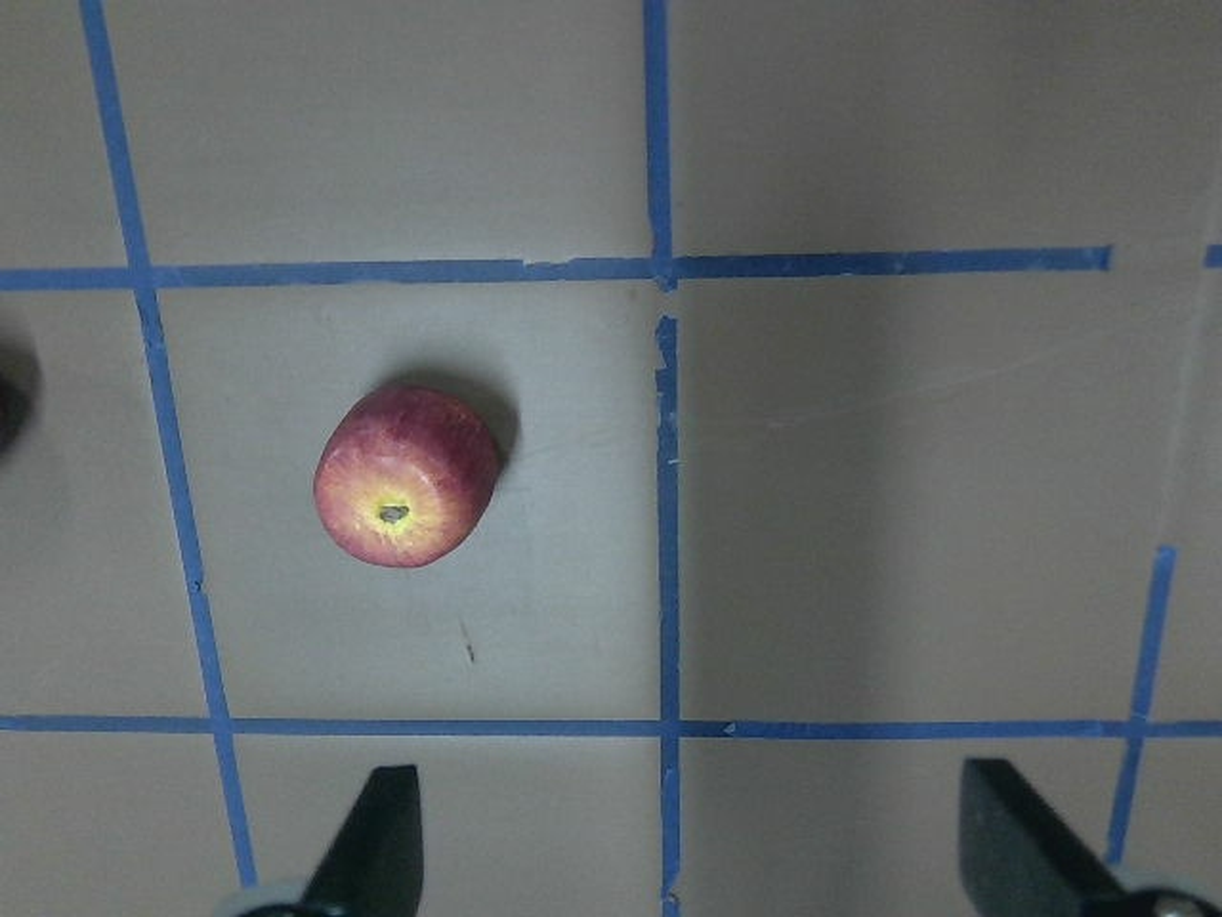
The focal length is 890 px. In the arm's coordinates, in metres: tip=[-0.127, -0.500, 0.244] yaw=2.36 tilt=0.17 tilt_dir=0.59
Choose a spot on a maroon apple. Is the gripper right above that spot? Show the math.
Maroon apple: pixel (409, 467)
Going straight down, the gripper lands at: (663, 426)
Offset right in the picture ≈ -0.104 m
Offset up in the picture ≈ 0.001 m
Picture right, in the arm's axes = (cos(yaw), sin(yaw)) = (cos(2.36), sin(2.36)) = (-0.710, 0.704)
Picture up, in the arm's axes = (-sin(yaw), cos(yaw)) = (-0.704, -0.710)
Move = offset right · picture right + offset up · picture up = -0.104 · (-0.710, 0.704) + 0.001 · (-0.704, -0.710) = (0.073, -0.074) m
Goal = tip + move = (-0.127, -0.500) + (0.073, -0.074) = (-0.054, -0.574) m
Distance to move = √(0.073² + (-0.074)²) = 0.104 m
Lined up (within 0.02 m)? 0.104 ≥ 0.02, so no
